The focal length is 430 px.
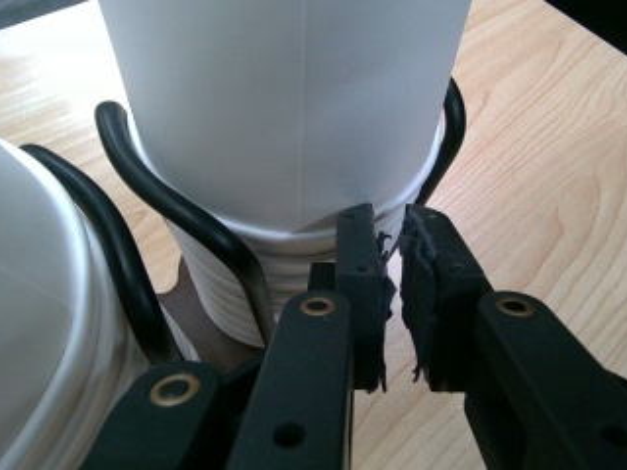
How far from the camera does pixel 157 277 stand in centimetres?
22.7

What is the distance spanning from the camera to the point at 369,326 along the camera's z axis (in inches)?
3.07

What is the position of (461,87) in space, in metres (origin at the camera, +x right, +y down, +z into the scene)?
(0.114, -0.113, 0.317)

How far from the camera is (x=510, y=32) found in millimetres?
357

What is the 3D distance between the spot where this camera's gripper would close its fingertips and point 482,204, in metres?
0.181

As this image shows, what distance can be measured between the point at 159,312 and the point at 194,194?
28 mm

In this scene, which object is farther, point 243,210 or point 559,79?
point 559,79

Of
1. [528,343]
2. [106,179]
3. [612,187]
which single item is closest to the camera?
[528,343]

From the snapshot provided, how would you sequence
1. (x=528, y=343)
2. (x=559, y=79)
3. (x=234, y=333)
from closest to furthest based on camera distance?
(x=528, y=343)
(x=234, y=333)
(x=559, y=79)

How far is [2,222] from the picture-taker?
0.069 metres

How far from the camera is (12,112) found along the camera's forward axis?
27.4cm

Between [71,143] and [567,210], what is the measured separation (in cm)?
31.4

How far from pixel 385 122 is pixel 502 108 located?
0.264 meters

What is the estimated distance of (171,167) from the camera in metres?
0.101

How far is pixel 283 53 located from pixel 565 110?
12.93 inches

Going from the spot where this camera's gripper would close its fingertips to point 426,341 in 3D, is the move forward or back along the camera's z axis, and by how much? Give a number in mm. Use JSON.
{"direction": "back", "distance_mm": 29}

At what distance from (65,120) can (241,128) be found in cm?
24.9

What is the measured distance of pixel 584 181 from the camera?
281 mm

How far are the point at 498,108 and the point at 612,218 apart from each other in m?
0.111

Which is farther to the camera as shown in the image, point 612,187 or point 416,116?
point 612,187

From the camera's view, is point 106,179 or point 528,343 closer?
point 528,343

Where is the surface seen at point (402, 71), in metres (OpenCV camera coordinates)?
(0.015, -0.028, 0.071)

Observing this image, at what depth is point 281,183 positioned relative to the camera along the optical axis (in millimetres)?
97

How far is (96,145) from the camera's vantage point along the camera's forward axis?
0.266 meters

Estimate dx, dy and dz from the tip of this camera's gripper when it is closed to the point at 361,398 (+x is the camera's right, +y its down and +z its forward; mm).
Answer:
(5, 77, 95)

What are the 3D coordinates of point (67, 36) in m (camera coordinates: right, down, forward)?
(-0.171, -0.139, 0.309)

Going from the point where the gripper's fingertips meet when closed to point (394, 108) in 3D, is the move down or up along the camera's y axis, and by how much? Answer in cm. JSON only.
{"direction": "up", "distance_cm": 2.8}
